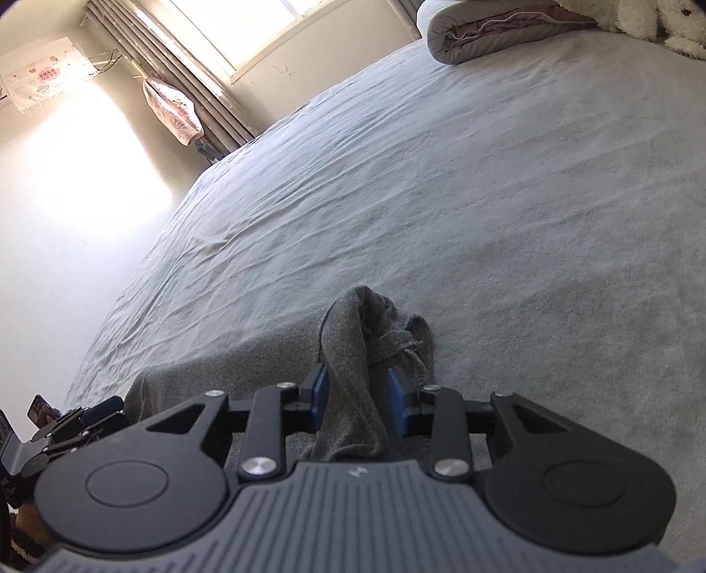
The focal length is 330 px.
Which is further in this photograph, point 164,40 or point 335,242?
point 164,40

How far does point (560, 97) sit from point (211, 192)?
123.5cm

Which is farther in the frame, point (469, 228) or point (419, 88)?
point (419, 88)

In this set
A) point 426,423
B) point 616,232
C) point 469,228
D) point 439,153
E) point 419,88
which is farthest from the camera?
point 419,88

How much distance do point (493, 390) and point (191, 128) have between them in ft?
8.74

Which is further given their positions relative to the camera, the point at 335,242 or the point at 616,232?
the point at 335,242

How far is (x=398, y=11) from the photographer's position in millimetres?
1566

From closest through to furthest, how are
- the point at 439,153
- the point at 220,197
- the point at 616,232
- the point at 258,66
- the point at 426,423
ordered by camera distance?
1. the point at 426,423
2. the point at 616,232
3. the point at 439,153
4. the point at 220,197
5. the point at 258,66

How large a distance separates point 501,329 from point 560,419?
103mm

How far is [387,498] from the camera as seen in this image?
1.83 inches

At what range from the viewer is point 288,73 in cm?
209.1

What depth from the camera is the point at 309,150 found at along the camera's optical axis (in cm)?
65.4

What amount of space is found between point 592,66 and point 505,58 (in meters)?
0.20

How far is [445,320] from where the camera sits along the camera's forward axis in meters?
0.19

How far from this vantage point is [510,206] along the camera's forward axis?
8.53 inches

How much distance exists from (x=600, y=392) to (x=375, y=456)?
10.6 centimetres

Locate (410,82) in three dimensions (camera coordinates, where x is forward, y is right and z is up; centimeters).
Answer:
(59.7, 11.8, 45.2)

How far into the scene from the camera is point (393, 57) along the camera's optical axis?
3.276 feet

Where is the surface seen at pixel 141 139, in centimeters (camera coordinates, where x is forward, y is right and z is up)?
(199.0, -170.9, 121.9)

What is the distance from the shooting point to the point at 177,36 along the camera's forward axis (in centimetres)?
174.9

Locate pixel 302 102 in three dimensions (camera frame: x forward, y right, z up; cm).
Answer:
(226.1, -42.6, 149.4)

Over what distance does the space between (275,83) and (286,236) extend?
240.9 centimetres

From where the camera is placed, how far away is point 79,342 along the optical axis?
1308mm
